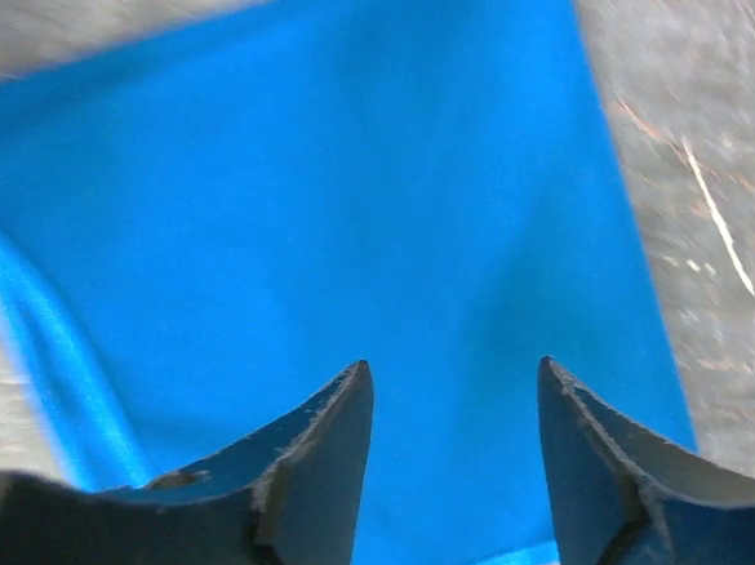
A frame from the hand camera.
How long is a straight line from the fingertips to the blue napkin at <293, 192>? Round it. Distance is 4 inches.
